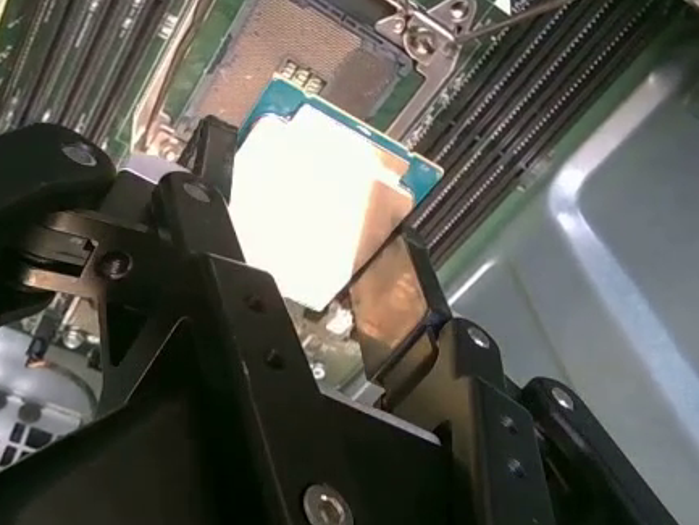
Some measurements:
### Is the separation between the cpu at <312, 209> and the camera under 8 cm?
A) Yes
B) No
B

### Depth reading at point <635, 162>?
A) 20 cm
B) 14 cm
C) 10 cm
A

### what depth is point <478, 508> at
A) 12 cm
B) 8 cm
B

